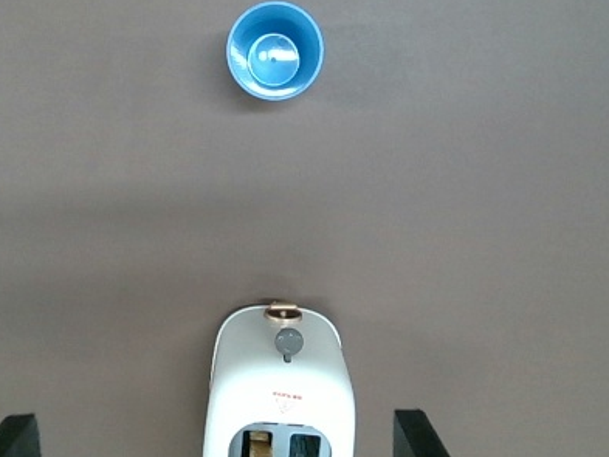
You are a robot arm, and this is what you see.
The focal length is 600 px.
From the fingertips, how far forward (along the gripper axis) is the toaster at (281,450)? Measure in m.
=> 0.334 m
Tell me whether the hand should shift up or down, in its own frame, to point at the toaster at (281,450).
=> down
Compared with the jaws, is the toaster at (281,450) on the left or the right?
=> right
